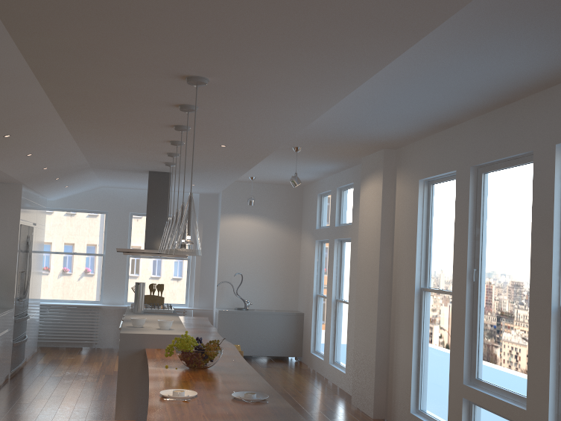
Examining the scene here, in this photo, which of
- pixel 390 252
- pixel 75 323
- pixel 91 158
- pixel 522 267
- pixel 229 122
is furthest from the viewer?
pixel 75 323

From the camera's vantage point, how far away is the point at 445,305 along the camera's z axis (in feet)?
18.4

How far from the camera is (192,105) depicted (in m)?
4.36

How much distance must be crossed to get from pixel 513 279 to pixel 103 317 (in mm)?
7328

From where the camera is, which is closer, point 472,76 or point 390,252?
point 472,76

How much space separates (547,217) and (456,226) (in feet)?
4.03

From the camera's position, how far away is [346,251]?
28.1ft

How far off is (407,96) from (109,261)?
702 centimetres

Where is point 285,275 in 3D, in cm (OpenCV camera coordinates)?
(8, 103, 1043)

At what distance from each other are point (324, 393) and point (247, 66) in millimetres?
5158

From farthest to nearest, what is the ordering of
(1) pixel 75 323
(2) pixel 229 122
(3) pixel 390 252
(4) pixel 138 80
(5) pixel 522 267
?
1. (1) pixel 75 323
2. (3) pixel 390 252
3. (2) pixel 229 122
4. (5) pixel 522 267
5. (4) pixel 138 80

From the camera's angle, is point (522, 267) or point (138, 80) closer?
point (138, 80)

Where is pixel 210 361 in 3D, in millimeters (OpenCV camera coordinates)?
(-508, 1097, 4767)

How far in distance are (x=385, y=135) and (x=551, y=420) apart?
289cm

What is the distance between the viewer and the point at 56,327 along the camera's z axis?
10.2 meters

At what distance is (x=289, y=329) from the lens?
32.7ft

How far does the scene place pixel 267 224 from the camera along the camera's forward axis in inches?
410

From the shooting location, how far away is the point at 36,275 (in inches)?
363

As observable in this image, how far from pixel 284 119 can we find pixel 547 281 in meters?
2.04

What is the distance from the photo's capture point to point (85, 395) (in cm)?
692

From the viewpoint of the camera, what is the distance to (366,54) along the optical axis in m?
3.13

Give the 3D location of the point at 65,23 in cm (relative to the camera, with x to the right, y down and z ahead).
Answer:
(-94, -82, 290)

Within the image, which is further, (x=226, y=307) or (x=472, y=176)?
(x=226, y=307)
